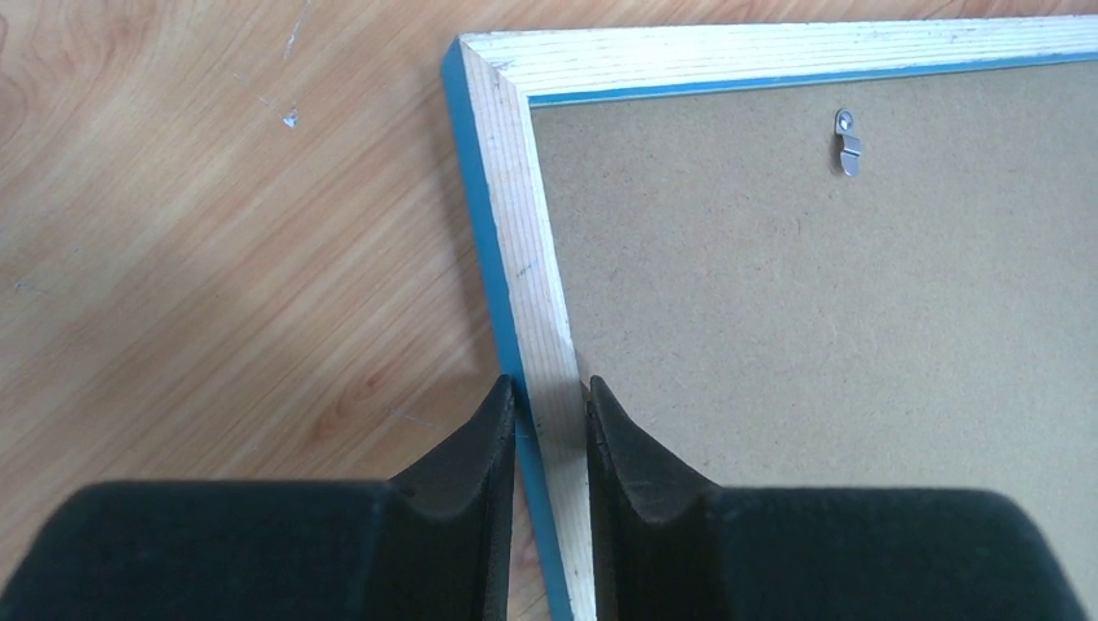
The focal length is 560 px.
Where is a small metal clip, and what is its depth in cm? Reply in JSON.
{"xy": [844, 119], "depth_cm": 18.2}
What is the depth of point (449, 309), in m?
0.146
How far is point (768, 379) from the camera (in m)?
0.177
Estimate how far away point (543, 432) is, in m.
0.142
